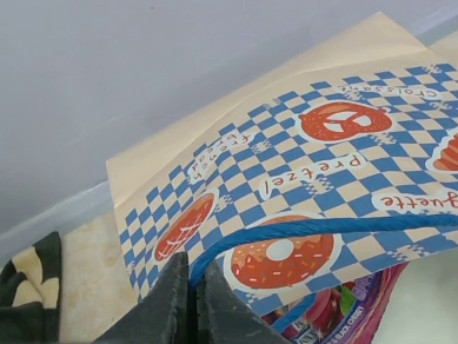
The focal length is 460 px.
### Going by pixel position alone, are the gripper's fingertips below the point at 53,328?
no

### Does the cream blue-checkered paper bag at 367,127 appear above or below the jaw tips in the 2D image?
above

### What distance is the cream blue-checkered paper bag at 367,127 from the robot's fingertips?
7 in

